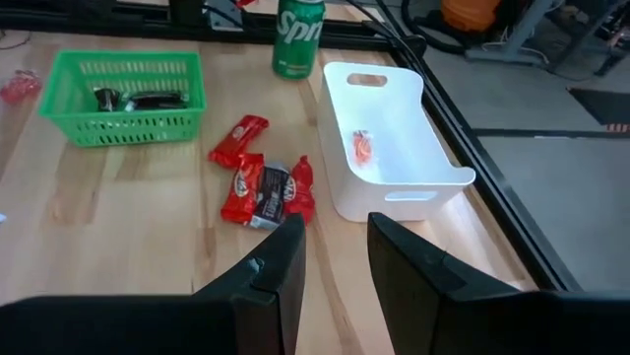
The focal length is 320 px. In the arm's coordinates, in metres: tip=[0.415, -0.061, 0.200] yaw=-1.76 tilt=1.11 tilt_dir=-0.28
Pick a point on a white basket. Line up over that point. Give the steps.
White basket: at (393, 138)
Where the gripper would land: below the image
Offset right in the image ≈ 0.136 m
Offset up in the image ≈ 0.283 m
Image right, in the arm's axes = (cos(yaw), sin(yaw)) = (cos(-1.76), sin(-1.76)) = (-0.188, -0.982)
Image up, in the arm's axes = (-sin(yaw), cos(yaw)) = (0.982, -0.188)
Move = offset right × image right + offset up × image up = 0.136 × (-0.188, -0.982) + 0.283 × (0.982, -0.188) = (0.252, -0.187) m
New position = tip + move = (0.415, -0.061) + (0.252, -0.187) = (0.667, -0.248) m
Distance to move = √(0.252² + (-0.187)²) = 0.314 m
Lined up to begin with (within 0.02 m)? 0.314 ≥ 0.02, so no
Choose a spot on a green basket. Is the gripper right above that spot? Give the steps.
Green basket: at (128, 94)
Where the gripper would land: below the image
Offset right in the image ≈ -0.215 m
Offset up in the image ≈ 0.284 m
Image right, in the arm's axes = (cos(yaw), sin(yaw)) = (cos(-1.76), sin(-1.76)) = (-0.188, -0.982)
Image up, in the arm's axes = (-sin(yaw), cos(yaw)) = (0.982, -0.188)
Move = offset right × image right + offset up × image up = -0.215 × (-0.188, -0.982) + 0.284 × (0.982, -0.188) = (0.319, 0.158) m
New position = tip + move = (0.415, -0.061) + (0.319, 0.158) = (0.734, 0.097) m
Distance to move = √(0.319² + 0.158²) = 0.356 m
Lined up (within 0.02 m)? 0.356 ≥ 0.02, so no
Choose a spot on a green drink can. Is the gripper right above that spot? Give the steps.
Green drink can: at (298, 35)
Where the gripper would land: below the image
Offset right in the image ≈ -0.013 m
Offset up in the image ≈ 0.369 m
Image right, in the arm's axes = (cos(yaw), sin(yaw)) = (cos(-1.76), sin(-1.76)) = (-0.188, -0.982)
Image up, in the arm's axes = (-sin(yaw), cos(yaw)) = (0.982, -0.188)
Move = offset right × image right + offset up × image up = -0.013 × (-0.188, -0.982) + 0.369 × (0.982, -0.188) = (0.365, -0.057) m
New position = tip + move = (0.415, -0.061) + (0.365, -0.057) = (0.780, -0.118) m
Distance to move = √(0.365² + (-0.057)²) = 0.369 m
Lined up (within 0.02 m)? 0.369 ≥ 0.02, so no
